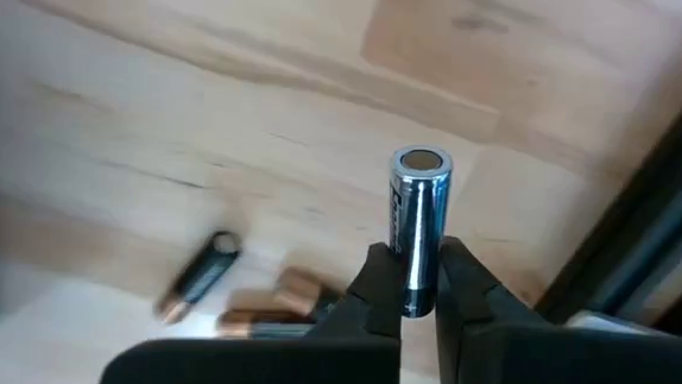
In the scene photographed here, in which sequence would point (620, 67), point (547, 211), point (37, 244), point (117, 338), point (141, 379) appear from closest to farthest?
point (141, 379) → point (620, 67) → point (547, 211) → point (37, 244) → point (117, 338)

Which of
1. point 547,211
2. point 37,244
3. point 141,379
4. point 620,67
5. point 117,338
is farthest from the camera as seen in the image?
point 117,338

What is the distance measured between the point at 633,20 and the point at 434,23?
61mm

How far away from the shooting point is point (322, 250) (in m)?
0.160

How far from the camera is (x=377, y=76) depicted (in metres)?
0.127

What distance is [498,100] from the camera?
12.8 centimetres

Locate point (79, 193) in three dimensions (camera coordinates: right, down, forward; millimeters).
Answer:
(-104, 0, 158)

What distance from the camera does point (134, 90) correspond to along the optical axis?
0.137m

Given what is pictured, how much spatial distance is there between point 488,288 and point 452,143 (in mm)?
71

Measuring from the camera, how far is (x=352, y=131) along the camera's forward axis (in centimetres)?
13.6

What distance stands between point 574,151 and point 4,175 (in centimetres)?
21.6

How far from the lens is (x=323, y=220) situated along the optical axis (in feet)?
0.503

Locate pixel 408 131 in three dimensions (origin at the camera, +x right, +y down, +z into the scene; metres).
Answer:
(0.024, -0.021, 0.134)

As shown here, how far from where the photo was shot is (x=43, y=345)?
20.1 centimetres

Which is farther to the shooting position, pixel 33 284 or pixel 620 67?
pixel 33 284

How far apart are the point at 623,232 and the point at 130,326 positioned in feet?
0.709

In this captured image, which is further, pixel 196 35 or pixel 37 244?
pixel 37 244

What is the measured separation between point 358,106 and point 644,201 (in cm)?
10.3

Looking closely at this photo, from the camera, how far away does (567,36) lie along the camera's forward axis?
117mm

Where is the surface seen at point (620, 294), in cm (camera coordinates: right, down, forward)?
(10.1, 3.7, 13.2)

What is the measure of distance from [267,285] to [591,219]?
13.5 centimetres

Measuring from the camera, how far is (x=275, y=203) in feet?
0.498

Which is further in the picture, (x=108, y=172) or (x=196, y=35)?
(x=108, y=172)
